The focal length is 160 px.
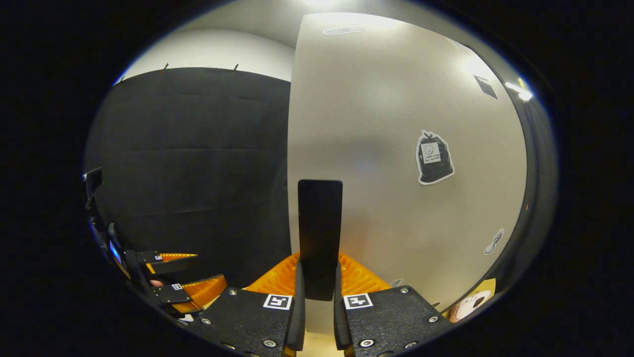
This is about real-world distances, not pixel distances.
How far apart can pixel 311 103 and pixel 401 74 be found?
110 millimetres

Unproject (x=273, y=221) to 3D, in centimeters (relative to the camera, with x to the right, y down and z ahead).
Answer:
(-25.2, 25.2, 85.8)

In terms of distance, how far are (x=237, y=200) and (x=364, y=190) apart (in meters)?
0.757

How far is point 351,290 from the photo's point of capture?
0.255 ft

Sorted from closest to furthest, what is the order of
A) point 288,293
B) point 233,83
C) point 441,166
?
point 288,293, point 441,166, point 233,83

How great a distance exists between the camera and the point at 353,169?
15.2 cm

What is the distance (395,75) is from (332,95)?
7.8cm

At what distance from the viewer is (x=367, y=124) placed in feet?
0.461

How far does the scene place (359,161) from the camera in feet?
0.489

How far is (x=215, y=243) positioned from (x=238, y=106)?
0.848 metres

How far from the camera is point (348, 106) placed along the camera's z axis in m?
0.145

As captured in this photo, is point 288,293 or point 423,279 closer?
point 288,293

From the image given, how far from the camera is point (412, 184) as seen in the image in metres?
0.128

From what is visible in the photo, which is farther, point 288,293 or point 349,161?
point 349,161

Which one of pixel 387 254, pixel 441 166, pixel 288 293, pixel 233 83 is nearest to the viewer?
pixel 288 293

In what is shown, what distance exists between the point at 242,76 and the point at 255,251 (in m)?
1.211

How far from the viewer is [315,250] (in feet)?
0.375

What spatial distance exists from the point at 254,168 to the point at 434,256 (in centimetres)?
85.9

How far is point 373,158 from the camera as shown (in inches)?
5.63

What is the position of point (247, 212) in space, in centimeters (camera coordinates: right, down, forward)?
(-37.2, 18.5, 77.5)

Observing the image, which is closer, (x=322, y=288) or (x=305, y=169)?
(x=322, y=288)

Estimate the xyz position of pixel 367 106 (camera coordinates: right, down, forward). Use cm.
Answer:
(5.0, -8.6, 13.7)

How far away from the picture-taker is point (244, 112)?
0.751 metres
